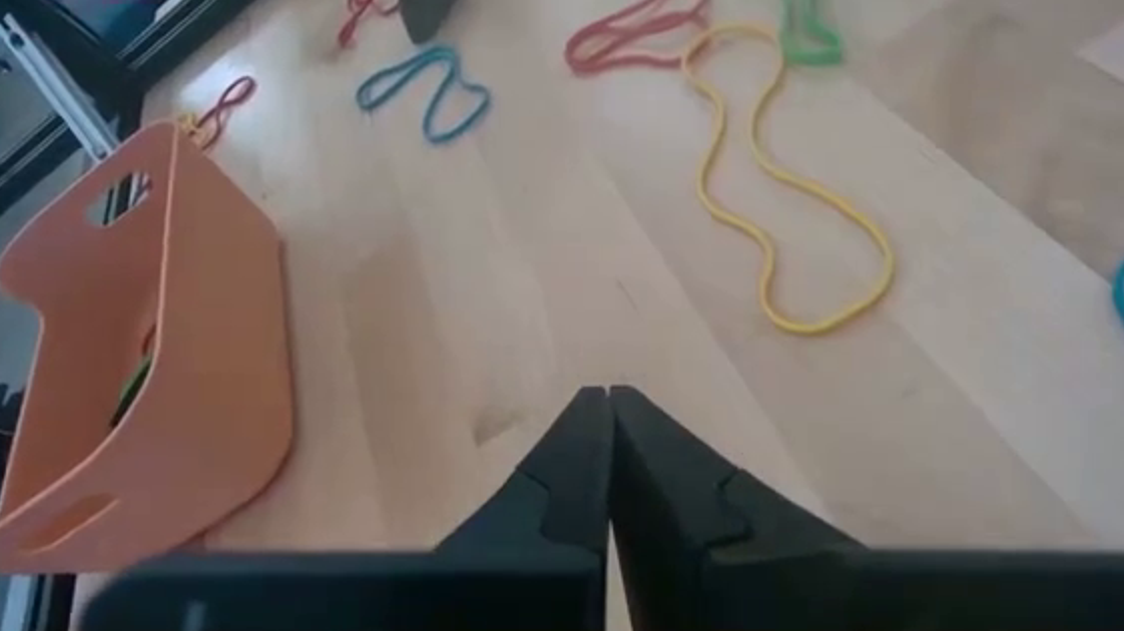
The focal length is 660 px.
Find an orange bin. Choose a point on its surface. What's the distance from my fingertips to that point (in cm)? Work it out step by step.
Where the fingertips would meet: at (611, 430), depth ≈ 10.9 cm
Orange bin: at (171, 275), depth ≈ 25.1 cm
Forward = object depth - fingertip depth = 25.1 - 10.9 = 14.2 cm
Right of the fingertips ≈ -15.6 cm
Down from the fingertips ≈ -3.5 cm
Distance = sqrt(forward^2 + right^2 + down^2) = sqrt(14.2^2 + (-15.6)^2 + (-3.5)^2) = 21.4 cm
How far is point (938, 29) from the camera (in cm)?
23.0
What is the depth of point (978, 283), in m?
0.184
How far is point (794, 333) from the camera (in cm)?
20.3
